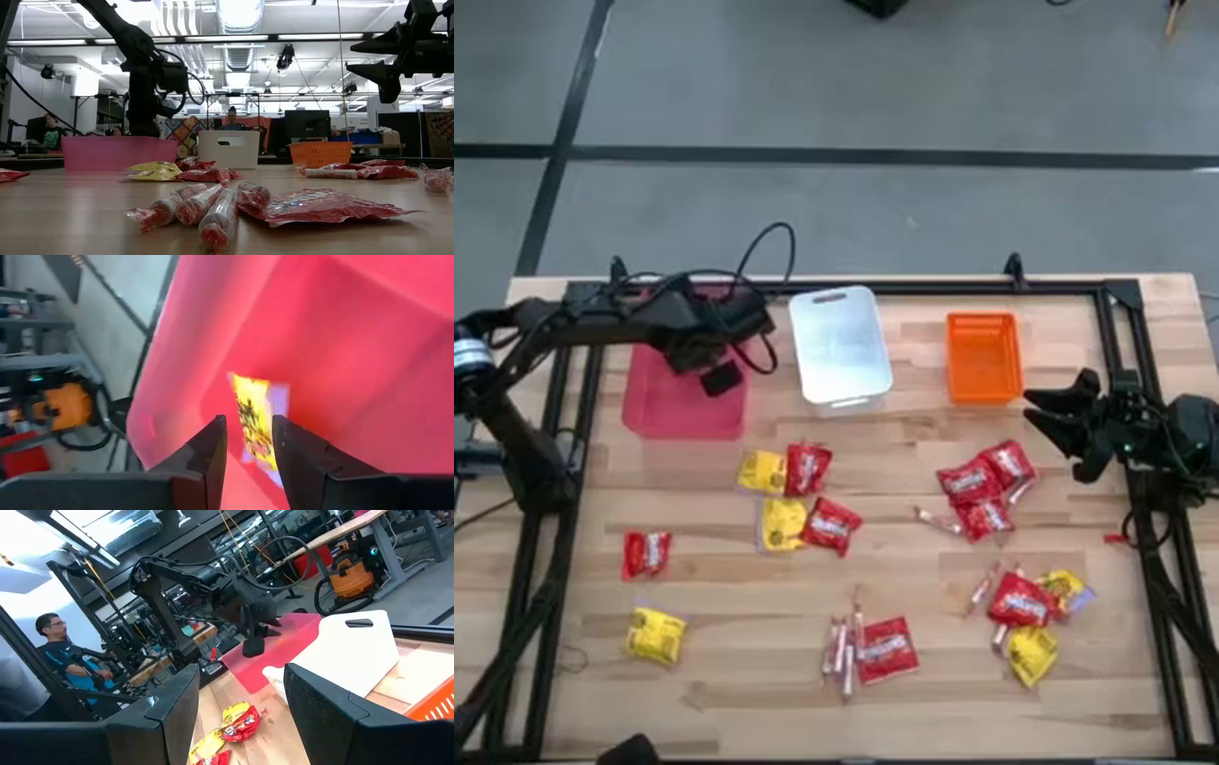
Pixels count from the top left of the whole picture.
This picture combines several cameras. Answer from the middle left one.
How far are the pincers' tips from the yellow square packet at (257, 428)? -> Distance from the claw tips to the yellow square packet at (257, 428) is estimated at 44 millimeters.
